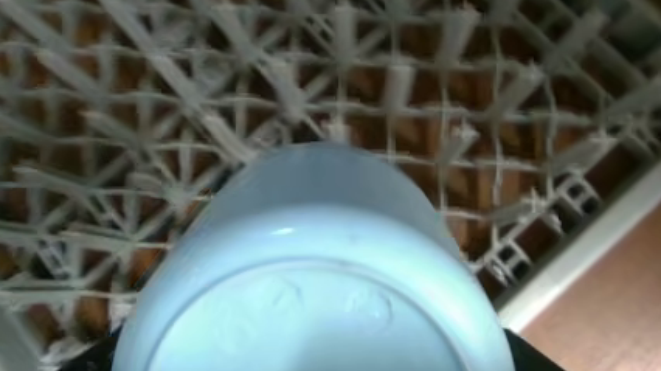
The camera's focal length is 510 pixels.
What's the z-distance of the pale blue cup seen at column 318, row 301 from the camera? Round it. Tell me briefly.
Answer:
The depth of the pale blue cup seen at column 318, row 301 is 7 centimeters.
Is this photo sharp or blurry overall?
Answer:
It is blurry overall, with soft edges throughout.
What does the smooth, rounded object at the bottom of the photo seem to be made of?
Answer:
It seems to be made of smooth plastic or glazed ceramic.
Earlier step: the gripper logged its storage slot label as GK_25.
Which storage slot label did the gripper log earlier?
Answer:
GK_25
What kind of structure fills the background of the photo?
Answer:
A pale grey rack-like lattice of crossing bars and prongs fills the background.
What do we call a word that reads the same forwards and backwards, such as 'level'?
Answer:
It is called a palindrome.
